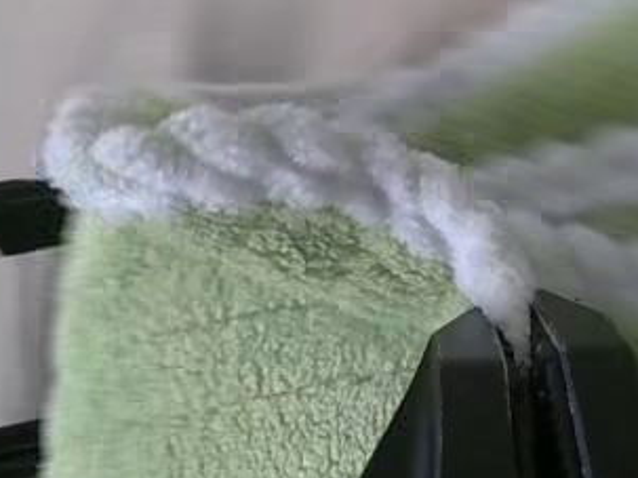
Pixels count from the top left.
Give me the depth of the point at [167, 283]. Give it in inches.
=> about 5.2 inches
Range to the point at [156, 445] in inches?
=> about 5.2 inches
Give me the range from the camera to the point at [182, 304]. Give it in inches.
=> about 5.1 inches
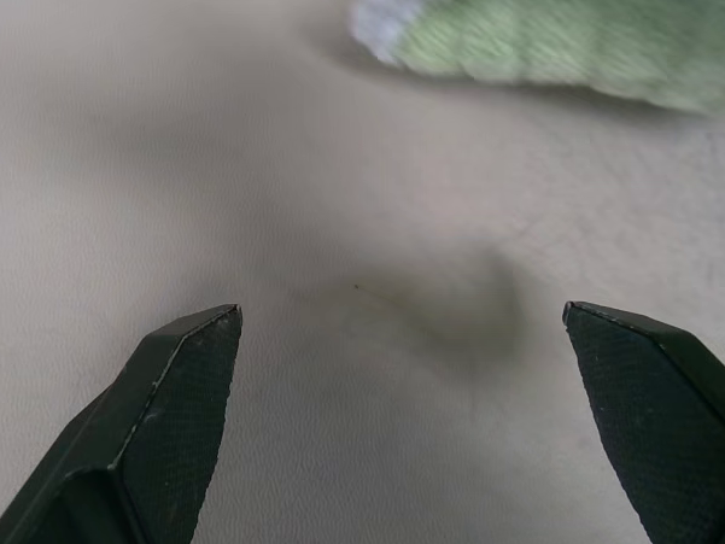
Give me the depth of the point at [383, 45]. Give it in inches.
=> about 5.2 inches
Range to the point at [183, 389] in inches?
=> about 2.8 inches
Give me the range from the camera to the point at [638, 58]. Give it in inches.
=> about 4.6 inches
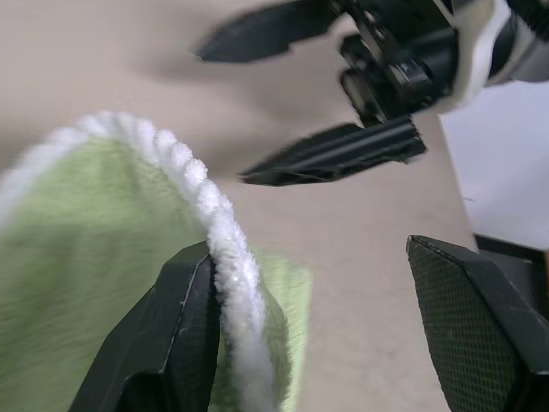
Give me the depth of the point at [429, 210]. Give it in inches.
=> about 9.8 inches
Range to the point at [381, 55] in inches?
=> about 6.3 inches
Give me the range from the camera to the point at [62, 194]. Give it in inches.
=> about 4.4 inches
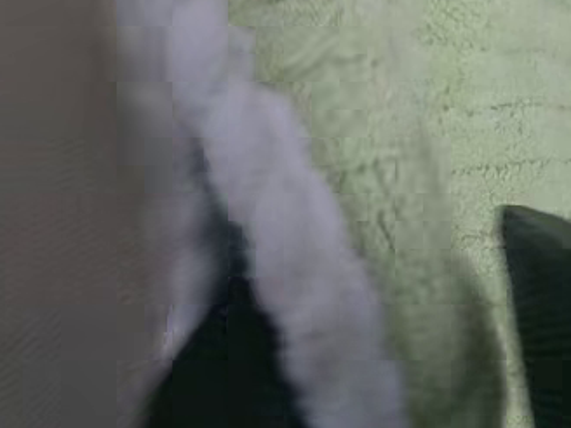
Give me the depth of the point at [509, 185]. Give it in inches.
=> about 5.2 inches
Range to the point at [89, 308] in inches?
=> about 3.6 inches
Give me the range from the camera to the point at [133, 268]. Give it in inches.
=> about 3.5 inches
